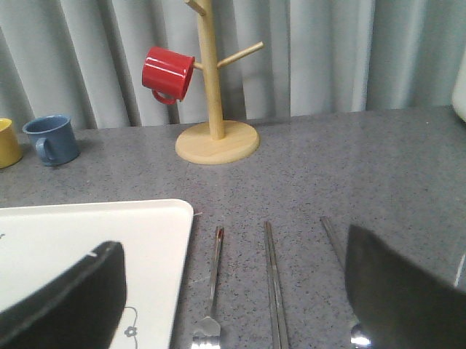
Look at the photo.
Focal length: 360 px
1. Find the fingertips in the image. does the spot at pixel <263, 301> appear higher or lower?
lower
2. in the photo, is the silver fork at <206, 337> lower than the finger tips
yes
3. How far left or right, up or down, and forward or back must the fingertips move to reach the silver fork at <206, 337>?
left: 0.026 m, down: 0.184 m, forward: 0.149 m
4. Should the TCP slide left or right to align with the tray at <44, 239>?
left
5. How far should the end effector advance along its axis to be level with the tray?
0.290 m
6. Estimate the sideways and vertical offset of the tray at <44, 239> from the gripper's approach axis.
left: 0.237 m, down: 0.173 m
